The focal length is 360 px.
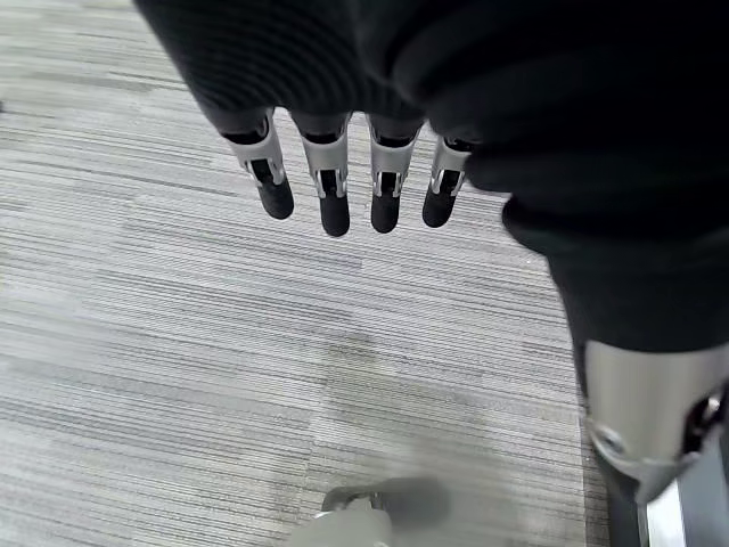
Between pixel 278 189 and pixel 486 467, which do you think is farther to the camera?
pixel 486 467

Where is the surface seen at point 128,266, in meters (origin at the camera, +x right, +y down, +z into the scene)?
(-0.401, -0.046, 0.587)

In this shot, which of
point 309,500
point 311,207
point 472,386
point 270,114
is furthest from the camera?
point 311,207

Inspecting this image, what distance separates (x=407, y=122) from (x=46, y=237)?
752 mm

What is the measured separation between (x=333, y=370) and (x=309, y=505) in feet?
0.583

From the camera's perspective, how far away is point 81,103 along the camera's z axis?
0.712 meters

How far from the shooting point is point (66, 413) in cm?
50.3

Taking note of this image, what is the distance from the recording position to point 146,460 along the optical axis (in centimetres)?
48.6

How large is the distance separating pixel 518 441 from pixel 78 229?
787mm

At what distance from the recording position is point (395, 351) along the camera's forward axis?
55.4 cm

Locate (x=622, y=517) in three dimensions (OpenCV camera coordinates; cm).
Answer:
(31.3, 28.1, 44.9)

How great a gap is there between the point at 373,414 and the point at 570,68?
0.516 m

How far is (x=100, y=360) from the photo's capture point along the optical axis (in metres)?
0.531

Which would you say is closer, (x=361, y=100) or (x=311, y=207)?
(x=361, y=100)

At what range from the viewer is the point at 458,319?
57.8 cm

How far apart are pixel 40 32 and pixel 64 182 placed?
455 millimetres

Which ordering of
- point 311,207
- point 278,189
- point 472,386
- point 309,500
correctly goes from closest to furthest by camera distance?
point 278,189 → point 309,500 → point 472,386 → point 311,207

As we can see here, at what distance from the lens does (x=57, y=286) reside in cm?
57.0

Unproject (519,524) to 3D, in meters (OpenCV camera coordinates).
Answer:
(0.196, 0.307, 0.478)

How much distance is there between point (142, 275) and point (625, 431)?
2.187ft

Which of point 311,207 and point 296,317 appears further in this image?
point 311,207

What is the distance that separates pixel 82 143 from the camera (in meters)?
0.675

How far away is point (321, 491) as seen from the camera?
0.481 meters
